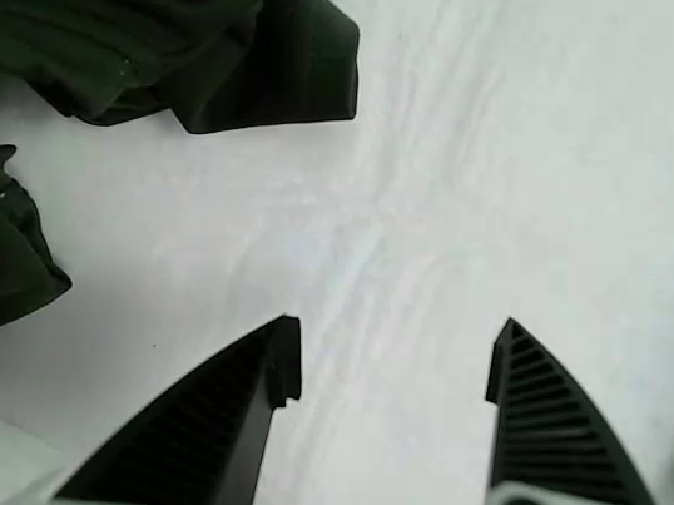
**Please report the distance between the lens and the crumpled dark green shirt at (140, 29).
A: 4.9 inches B: 10.1 inches**
A

**I need to know: is the spot at pixel (28, 149) over 5 inches from the camera?
A: No B: Yes**
B

**Any idea how far the spot at pixel (392, 496) is from the crumpled dark green shirt at (140, 29)?
A: 3.3 inches B: 7.3 inches C: 2.2 inches D: 4.9 inches**
B

**What depth does the camera see the spot at pixel (608, 416) at?
A: 24.5 inches B: 8.2 inches C: 42.4 inches D: 14.2 inches**
B

**Does the spot at pixel (73, 452) lie beyond 19 inches of the camera?
A: No B: Yes**
A

**Depth of the spot at pixel (392, 496) from the viewer?
A: 18.2 inches B: 8.7 inches**
B

**How far is the spot at pixel (5, 455) from where the picture was taken?
A: 8.0 inches B: 16.5 inches**
A

**What's the z-distance of the spot at pixel (400, 430) from the camera?
A: 8.3 inches B: 3.9 inches**
A

